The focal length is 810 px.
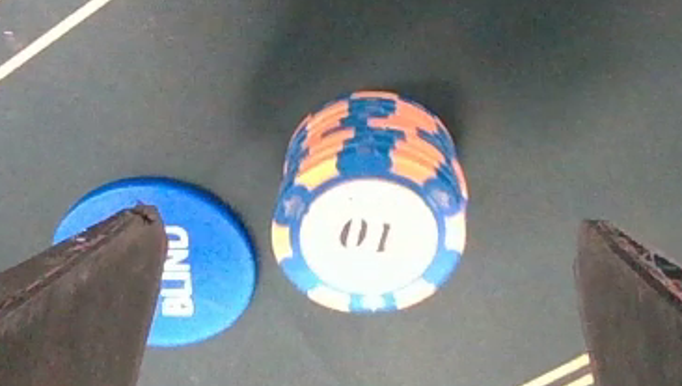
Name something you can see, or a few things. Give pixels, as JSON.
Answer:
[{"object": "blue button disc", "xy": [176, 265]}]

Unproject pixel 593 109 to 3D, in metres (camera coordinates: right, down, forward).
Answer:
(0.058, -0.019, 0.180)

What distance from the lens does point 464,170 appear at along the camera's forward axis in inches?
7.50

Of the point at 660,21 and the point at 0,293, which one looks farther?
the point at 660,21

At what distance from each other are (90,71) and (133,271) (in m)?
0.06

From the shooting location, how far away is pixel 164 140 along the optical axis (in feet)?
0.61

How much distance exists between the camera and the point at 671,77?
0.576 ft

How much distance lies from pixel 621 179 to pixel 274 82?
0.281 ft

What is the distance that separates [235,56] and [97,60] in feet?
0.10

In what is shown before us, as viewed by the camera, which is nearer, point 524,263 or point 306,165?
point 306,165

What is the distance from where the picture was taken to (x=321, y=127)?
0.17 metres

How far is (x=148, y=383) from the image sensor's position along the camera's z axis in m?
0.23

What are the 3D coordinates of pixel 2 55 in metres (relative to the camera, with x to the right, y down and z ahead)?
(-0.072, -0.030, 0.176)

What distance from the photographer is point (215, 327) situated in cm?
21.1

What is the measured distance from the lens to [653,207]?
19.5 centimetres

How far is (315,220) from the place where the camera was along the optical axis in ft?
0.54

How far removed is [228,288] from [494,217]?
68 millimetres

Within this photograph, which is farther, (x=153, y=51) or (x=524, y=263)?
(x=524, y=263)
